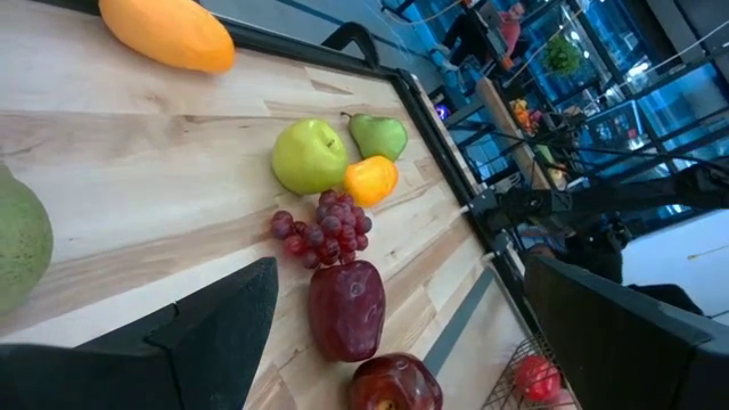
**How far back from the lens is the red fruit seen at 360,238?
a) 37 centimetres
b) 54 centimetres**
a)

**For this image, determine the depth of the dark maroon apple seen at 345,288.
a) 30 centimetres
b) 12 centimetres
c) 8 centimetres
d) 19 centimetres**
a)

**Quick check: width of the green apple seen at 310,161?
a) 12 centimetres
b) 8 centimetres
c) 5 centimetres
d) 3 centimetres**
b)

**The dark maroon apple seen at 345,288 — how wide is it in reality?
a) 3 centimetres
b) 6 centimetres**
b)

